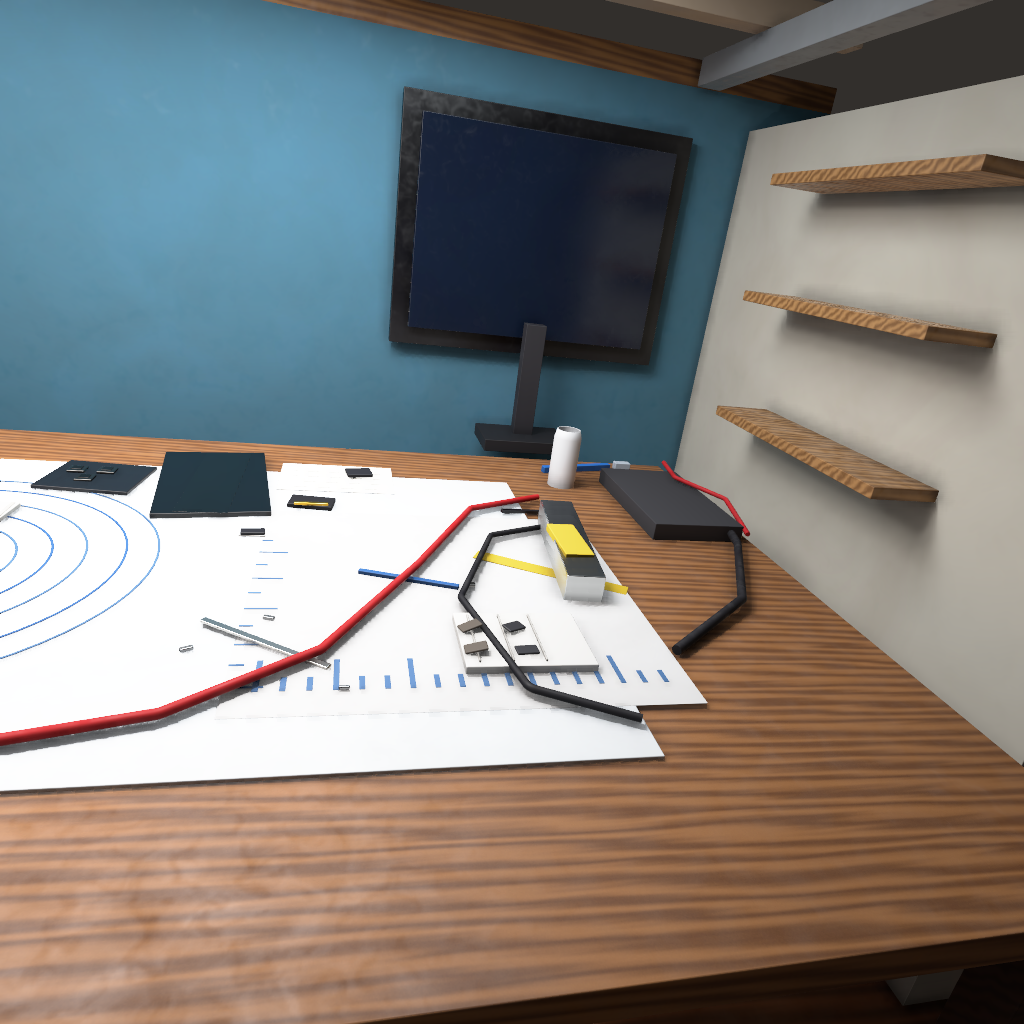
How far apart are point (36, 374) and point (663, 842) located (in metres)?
2.006

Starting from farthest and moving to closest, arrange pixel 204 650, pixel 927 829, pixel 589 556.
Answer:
pixel 589 556, pixel 204 650, pixel 927 829

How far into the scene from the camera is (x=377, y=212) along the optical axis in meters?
1.934

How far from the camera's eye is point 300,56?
176.1 cm

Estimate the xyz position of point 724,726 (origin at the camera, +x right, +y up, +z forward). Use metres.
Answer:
(0.294, -0.297, 0.966)

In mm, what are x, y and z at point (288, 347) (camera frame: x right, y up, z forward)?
(-647, 476, 2022)

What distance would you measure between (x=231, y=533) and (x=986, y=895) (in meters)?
1.240

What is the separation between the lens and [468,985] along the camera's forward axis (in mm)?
591

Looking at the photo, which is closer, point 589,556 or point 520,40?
point 589,556

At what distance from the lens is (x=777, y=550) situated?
1855mm

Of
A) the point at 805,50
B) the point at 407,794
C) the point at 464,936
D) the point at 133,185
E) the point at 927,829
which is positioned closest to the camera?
the point at 464,936

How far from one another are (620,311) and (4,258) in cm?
166.6

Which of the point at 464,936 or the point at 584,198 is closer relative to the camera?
the point at 464,936

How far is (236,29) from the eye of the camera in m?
1.713

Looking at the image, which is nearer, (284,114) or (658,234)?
(284,114)

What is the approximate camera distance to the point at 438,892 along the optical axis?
670 mm

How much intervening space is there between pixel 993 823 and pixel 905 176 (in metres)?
1.095

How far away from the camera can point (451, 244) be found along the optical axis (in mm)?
1945

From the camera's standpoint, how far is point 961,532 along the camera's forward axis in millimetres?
1309

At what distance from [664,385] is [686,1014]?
170.0 centimetres

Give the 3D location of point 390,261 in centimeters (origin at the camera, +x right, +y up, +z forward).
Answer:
(-34.6, 71.4, 199.0)

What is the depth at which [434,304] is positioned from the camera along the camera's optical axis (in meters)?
1.998

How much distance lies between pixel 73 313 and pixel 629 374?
5.288 ft
